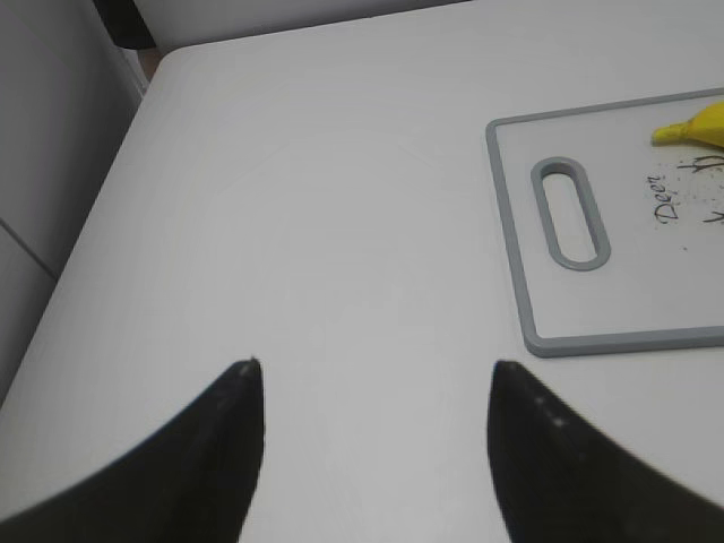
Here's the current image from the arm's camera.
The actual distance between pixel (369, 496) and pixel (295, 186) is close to 276 millimeters.
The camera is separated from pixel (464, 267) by 409 millimeters.
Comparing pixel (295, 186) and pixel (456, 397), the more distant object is pixel (295, 186).
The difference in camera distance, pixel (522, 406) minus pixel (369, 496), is -211 millimeters.
